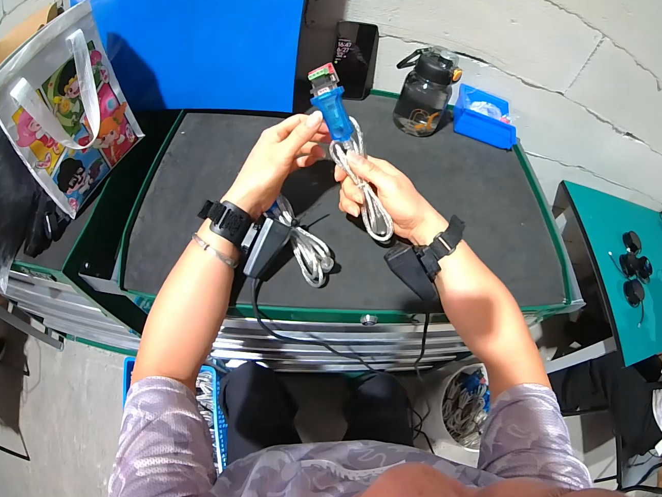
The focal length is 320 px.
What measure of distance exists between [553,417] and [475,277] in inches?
7.63

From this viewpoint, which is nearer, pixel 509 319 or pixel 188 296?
pixel 188 296

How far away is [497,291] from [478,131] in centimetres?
36.4

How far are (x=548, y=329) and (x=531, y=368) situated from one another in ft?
4.767

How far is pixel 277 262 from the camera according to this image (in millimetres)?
373

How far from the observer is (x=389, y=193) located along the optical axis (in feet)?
1.098

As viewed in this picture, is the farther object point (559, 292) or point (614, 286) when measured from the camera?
point (614, 286)

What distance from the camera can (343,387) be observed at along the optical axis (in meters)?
0.981

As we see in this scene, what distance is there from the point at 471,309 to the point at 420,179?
0.886 feet

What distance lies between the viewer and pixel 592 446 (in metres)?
0.960

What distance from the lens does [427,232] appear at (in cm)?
35.4

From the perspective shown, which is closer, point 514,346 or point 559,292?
point 514,346

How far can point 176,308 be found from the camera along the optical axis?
286 mm

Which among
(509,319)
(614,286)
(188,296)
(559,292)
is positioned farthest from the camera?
(614,286)

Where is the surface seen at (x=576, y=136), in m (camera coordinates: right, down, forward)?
(0.657, -0.315, 0.627)

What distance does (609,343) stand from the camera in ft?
1.907

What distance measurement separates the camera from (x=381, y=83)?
589 millimetres

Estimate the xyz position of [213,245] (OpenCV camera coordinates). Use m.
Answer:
(-0.125, -0.003, 0.317)

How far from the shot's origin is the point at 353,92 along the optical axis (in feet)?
1.910

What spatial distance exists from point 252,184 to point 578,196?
0.938 m

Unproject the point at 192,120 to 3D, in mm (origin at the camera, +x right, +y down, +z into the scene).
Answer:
(-274, -234, 524)

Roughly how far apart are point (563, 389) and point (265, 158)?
60.35 inches

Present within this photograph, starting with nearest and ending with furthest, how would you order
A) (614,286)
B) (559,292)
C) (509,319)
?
(509,319) < (559,292) < (614,286)
